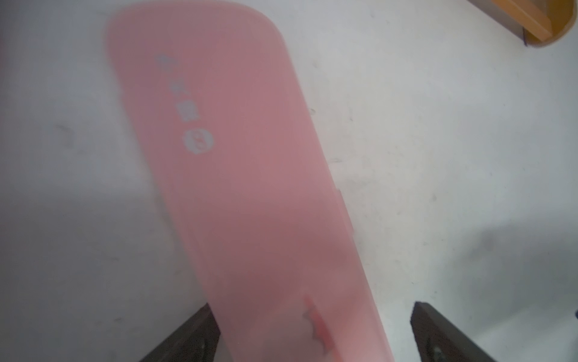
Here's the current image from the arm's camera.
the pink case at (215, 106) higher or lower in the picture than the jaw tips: higher
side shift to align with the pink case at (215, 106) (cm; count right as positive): -4.3
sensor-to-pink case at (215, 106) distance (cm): 9.7
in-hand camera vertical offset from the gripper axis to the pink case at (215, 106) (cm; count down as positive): -7.9
